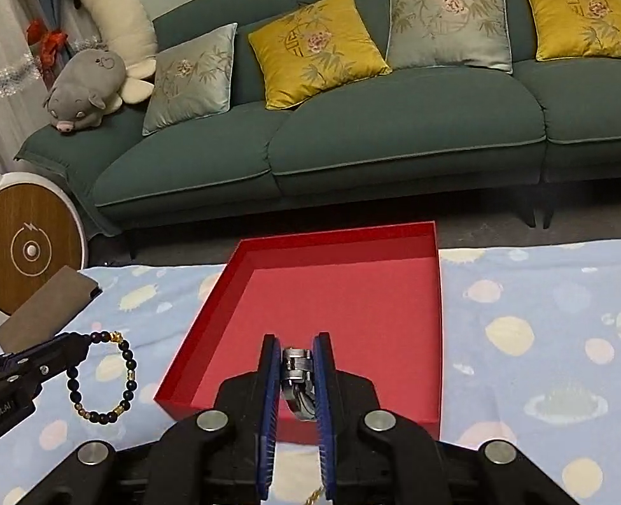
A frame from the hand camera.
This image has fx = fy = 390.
From the camera, how far is the silver watch at (297, 377) in inches? Answer in a sentence. The silver watch at (297, 377) lies at roughly 4.7 in from the camera.
Determine whether the point at (147, 17) is positioned farther from the camera than the point at (393, 383). Yep.
Which one is farther, camera-wise: the point at (439, 207) or the point at (301, 211)? Answer in a sentence. In terms of distance to the camera, between the point at (439, 207) and the point at (301, 211) the larger belongs to the point at (301, 211).
From where this photo was taken, how far away is the point at (404, 260) in inches? Answer in a sentence. The camera is separated from the point at (404, 260) by 17.6 in.
Range to the point at (250, 39) in inches? Answer in a sentence. The range from the camera to the point at (250, 39) is 51.3 in.
